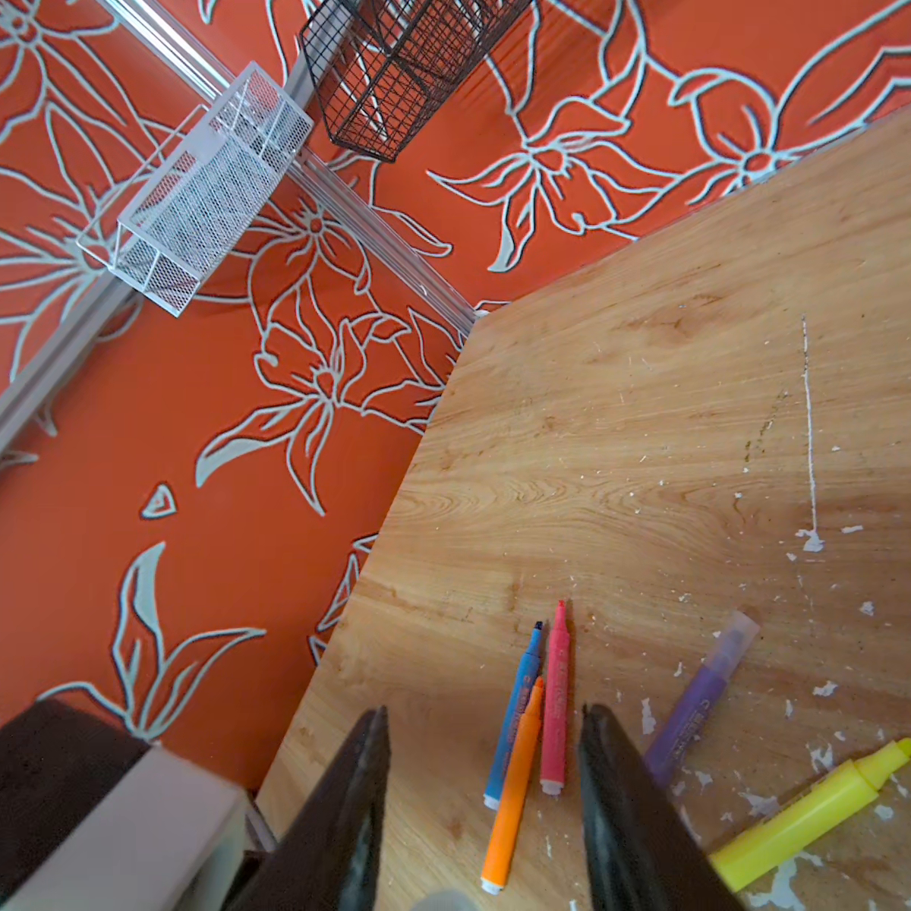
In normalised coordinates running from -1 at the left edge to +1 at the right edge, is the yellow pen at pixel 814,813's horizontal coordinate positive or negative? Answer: Positive.
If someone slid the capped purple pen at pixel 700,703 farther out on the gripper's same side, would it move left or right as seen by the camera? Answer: Right.
